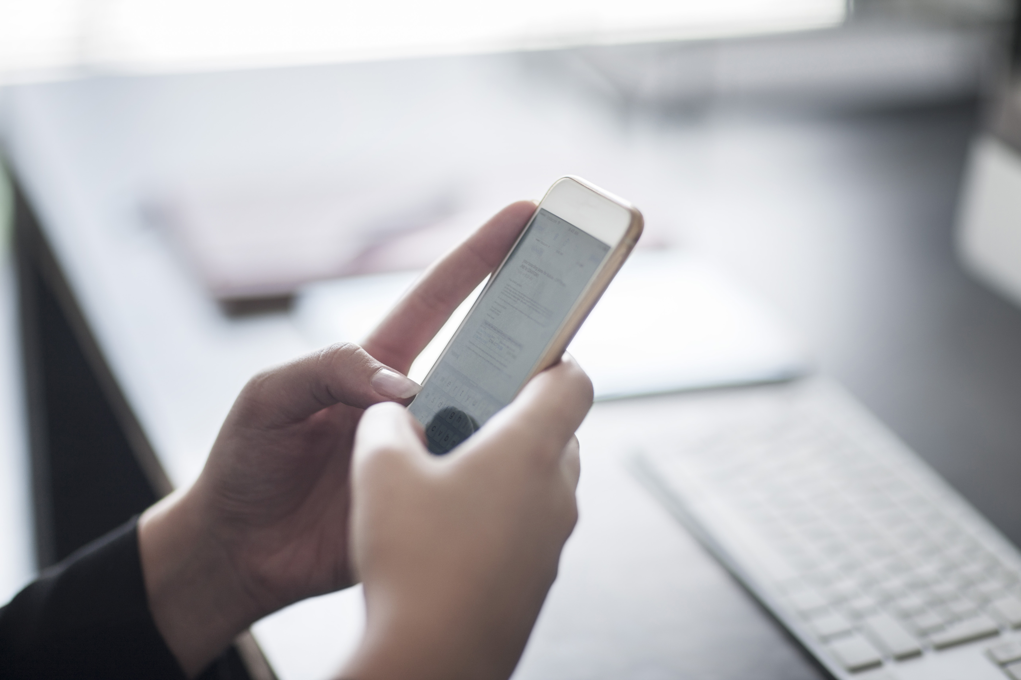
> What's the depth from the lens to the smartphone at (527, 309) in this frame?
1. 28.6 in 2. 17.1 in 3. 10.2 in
2
